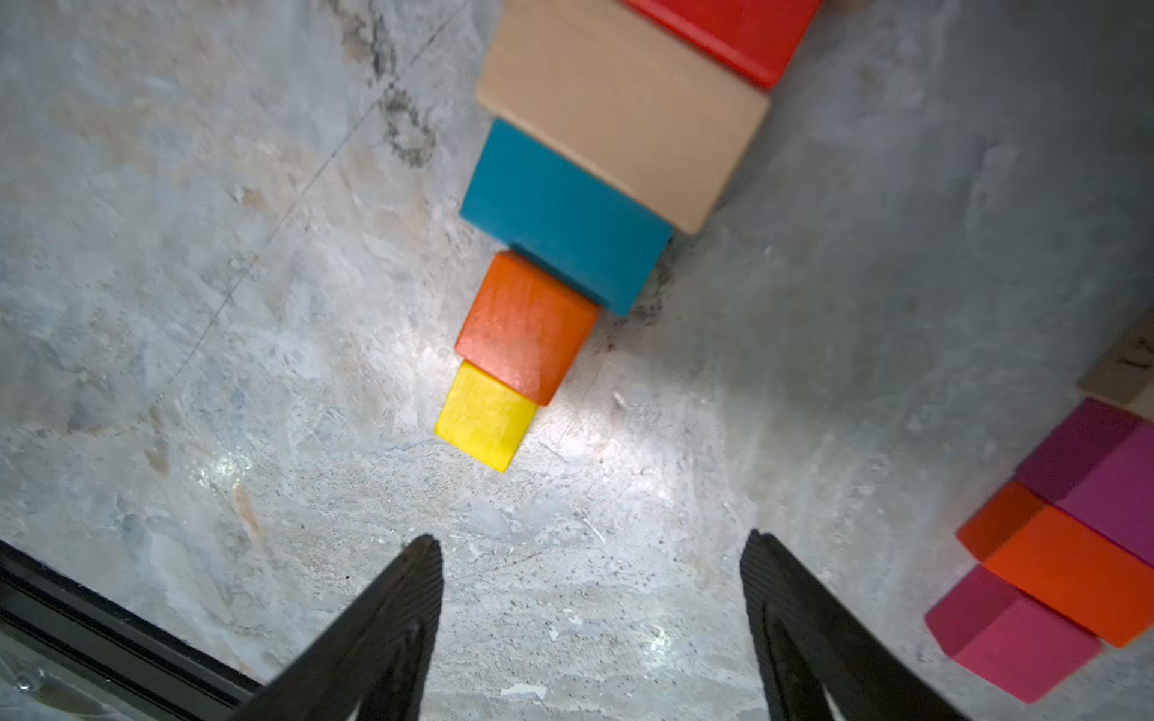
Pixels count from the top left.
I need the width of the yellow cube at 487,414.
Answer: 1.0 inches
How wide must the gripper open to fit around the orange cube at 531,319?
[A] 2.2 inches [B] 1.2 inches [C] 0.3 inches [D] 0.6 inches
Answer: B
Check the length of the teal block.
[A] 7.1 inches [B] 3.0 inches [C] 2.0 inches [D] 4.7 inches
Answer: C
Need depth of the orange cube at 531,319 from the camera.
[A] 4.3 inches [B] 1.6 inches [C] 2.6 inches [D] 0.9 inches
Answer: A
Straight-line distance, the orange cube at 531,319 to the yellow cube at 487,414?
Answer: 1.3 inches
